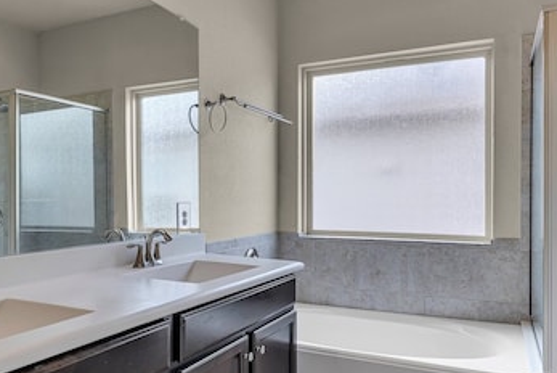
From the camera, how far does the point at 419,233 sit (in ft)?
9.22

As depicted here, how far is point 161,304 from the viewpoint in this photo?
3.91 feet

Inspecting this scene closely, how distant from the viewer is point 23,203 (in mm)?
1476

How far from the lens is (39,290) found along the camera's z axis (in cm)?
138

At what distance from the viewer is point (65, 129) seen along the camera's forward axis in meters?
1.65

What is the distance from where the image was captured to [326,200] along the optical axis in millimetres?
3052

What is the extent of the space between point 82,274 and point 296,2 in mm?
2233

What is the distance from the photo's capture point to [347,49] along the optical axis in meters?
2.96

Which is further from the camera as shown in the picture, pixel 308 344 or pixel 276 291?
pixel 308 344

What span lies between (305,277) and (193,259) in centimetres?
117

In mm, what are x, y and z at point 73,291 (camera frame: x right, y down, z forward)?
(-601, 308, 1356)

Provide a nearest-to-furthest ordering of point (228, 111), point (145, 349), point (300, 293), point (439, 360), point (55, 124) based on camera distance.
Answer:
point (145, 349) → point (55, 124) → point (439, 360) → point (228, 111) → point (300, 293)

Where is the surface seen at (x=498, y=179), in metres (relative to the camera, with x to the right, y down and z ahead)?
(1.19, -0.03, 2.61)

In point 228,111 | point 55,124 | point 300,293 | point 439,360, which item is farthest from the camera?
point 300,293

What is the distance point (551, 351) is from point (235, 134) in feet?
5.78

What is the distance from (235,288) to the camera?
1.51 meters

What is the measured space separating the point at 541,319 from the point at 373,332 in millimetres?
877

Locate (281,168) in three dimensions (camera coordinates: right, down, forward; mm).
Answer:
(16, -116, 3117)

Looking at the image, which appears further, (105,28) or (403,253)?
(403,253)

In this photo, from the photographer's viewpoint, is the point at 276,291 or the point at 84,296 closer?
the point at 84,296

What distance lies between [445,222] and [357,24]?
1.29 meters

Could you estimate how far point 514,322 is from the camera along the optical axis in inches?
99.3

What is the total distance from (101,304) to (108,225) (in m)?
0.68
